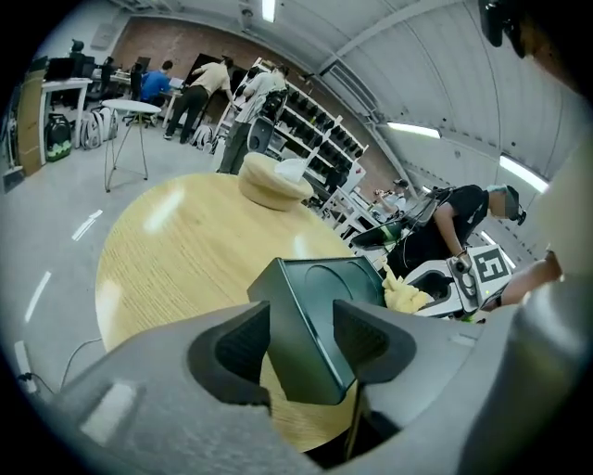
Question: How far off is point (218, 272) from whoever took this picture?
A. 0.30m
B. 0.11m
C. 0.49m
D. 0.18m
Answer: D

Question: How far off is point (215, 119) from whoever took this picture?
A. 2.42m
B. 4.90m
C. 1.19m
Answer: A

Question: How far off is point (241, 275) from whoever took this picture?
A. 0.09m
B. 0.20m
Answer: B

Question: How far off is point (296, 124) from whoever took this picture?
A. 1.36m
B. 2.59m
C. 9.43m
D. 4.94m
Answer: B

Question: How far off is point (412, 158) from whoever took this picture?
A. 3.43m
B. 1.97m
Answer: A

